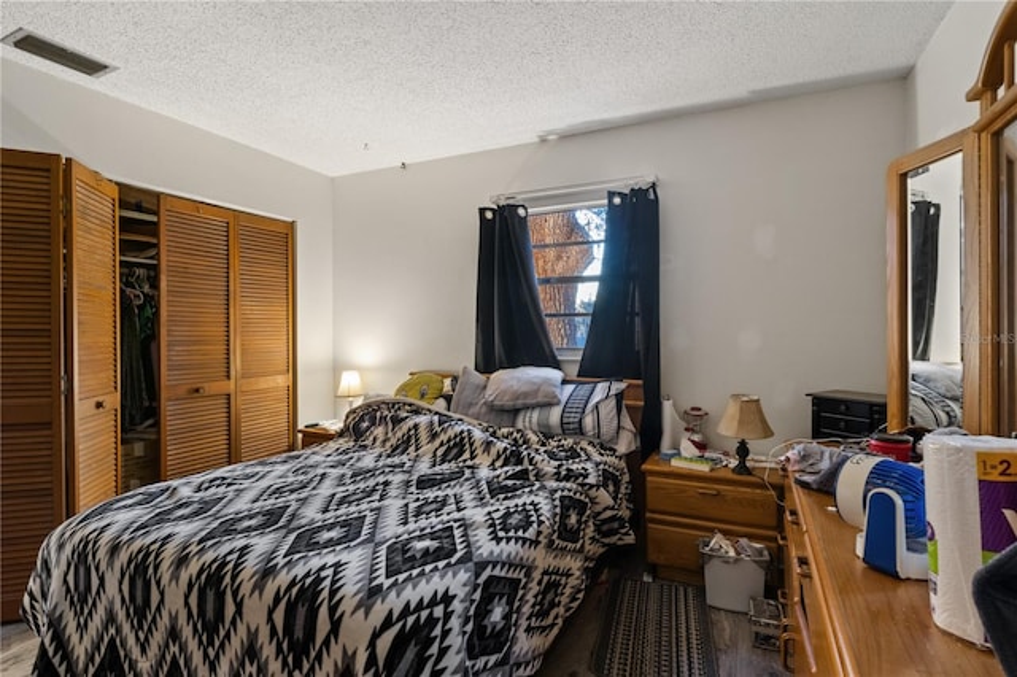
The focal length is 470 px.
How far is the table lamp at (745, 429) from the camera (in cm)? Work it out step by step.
Endpoints: (725, 407), (751, 472)
Real span ~ 32.9 cm
Span in pixels = sqrt((751 - 725)**2 + (472 - 407)**2) = 70 px
Depth = focal length * real span / span in pixels = 470 * 32.9 / 70 = 220.9 cm
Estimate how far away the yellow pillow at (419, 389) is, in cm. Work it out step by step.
Endpoints: (399, 385), (442, 394)
Real span ~ 31.2 cm
Span in pixels = sqrt((442 - 399)**2 + (394 - 385)**2) = 44 px
Depth = focal length * real span / span in pixels = 470 * 31.2 / 44 = 333.3 cm
